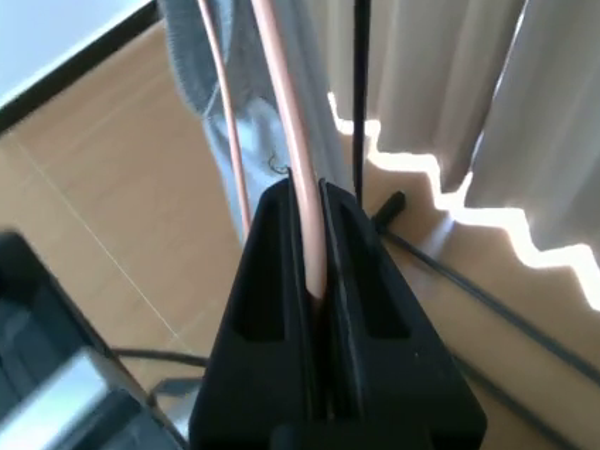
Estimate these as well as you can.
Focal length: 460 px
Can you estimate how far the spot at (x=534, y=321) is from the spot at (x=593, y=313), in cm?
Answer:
11.5 centimeters
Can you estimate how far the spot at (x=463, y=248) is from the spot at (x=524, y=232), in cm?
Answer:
13.7 centimeters
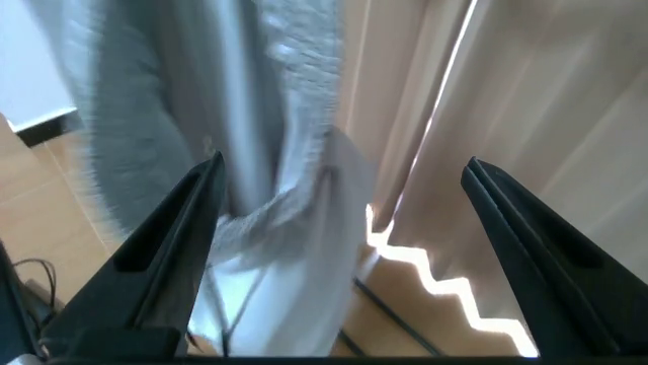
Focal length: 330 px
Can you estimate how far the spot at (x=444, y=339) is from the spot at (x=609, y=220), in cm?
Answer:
52.4 centimeters
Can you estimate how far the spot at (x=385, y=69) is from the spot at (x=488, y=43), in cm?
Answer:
20.3 centimeters
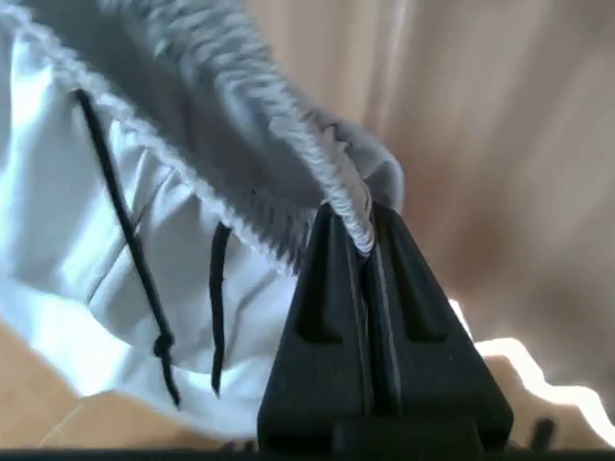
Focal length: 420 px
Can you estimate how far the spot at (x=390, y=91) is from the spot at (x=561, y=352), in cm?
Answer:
71.8 centimeters
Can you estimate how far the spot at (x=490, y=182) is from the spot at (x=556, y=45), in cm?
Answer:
23.8 centimeters
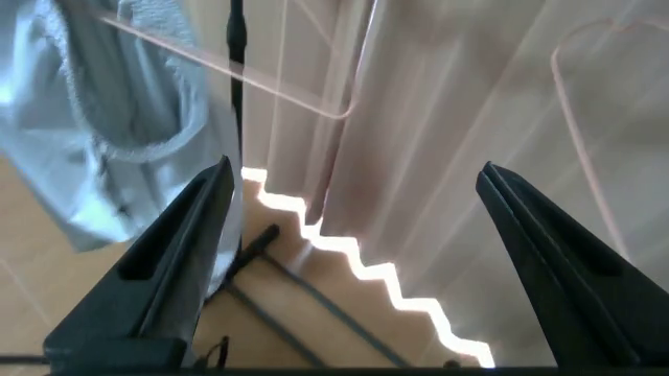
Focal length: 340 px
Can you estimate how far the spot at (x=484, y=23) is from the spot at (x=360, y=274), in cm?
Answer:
78.5 centimeters
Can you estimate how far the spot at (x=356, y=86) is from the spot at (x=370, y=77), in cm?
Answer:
3.8 centimeters
